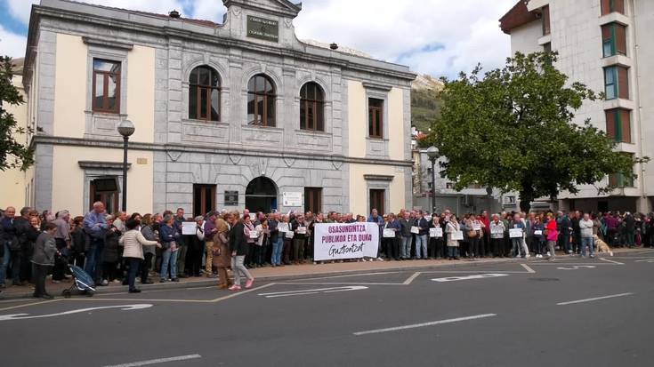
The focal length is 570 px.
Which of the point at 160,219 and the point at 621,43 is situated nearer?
the point at 160,219

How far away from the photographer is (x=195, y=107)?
2220 cm

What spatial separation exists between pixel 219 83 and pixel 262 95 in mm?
1990

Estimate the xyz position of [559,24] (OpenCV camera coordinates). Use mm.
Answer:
(15985, -10963, 39094)

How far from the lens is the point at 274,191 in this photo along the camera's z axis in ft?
77.7

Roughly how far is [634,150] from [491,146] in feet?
56.9

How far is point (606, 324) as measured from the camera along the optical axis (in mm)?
8000

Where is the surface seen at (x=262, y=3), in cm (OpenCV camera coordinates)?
(-267, -754, 2370)

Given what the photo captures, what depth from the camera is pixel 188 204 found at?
21.4 metres

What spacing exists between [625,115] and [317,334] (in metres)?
35.0

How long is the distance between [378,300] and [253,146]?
44.9 ft

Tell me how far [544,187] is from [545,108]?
11.8 feet

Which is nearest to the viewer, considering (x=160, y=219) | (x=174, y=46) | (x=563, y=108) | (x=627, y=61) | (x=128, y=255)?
(x=128, y=255)

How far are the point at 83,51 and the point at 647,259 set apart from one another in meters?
21.3

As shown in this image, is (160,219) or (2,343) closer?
(2,343)

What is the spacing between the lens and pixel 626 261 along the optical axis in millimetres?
19734

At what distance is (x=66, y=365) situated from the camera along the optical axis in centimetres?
603

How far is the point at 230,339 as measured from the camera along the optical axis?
286 inches

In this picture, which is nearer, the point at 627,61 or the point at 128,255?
the point at 128,255

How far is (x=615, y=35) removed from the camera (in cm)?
3600

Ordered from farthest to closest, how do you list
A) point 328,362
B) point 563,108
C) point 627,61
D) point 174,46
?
point 627,61, point 563,108, point 174,46, point 328,362

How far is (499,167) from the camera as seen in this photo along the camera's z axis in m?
24.5

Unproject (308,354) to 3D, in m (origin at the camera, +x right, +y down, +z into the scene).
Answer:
(-0.21, 1.94, 6.46)
